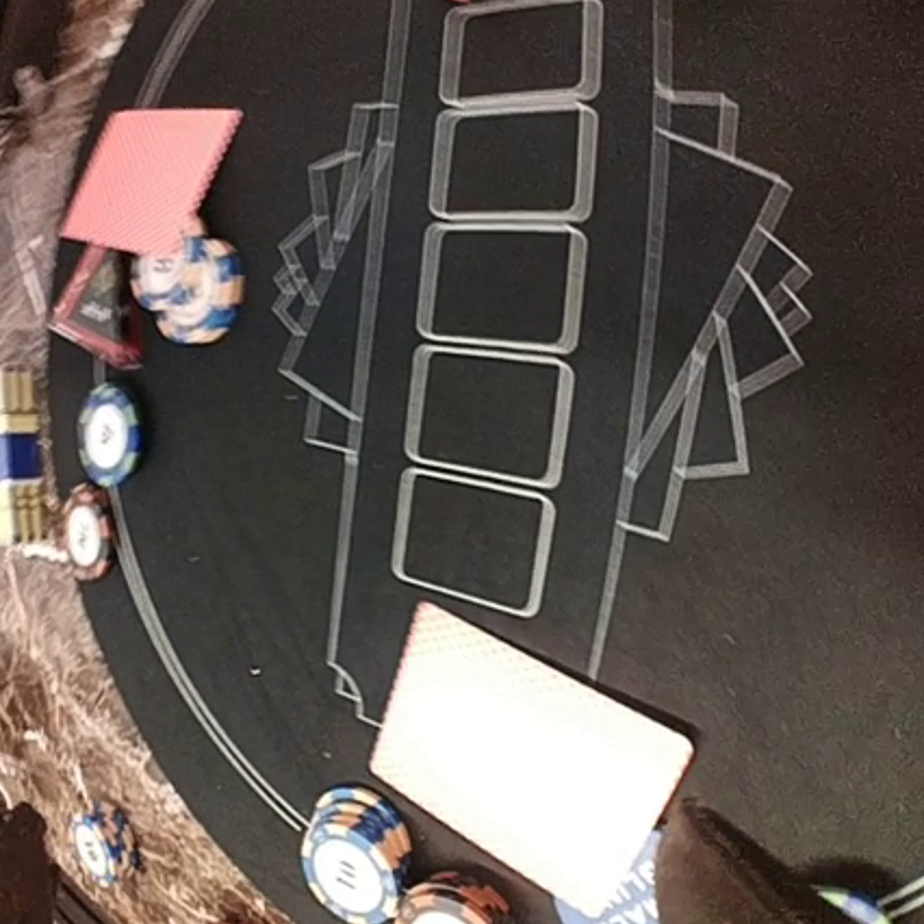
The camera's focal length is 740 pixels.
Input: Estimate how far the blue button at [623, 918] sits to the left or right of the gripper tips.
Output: 0.075 m right
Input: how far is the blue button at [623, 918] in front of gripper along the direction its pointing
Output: 0.043 m
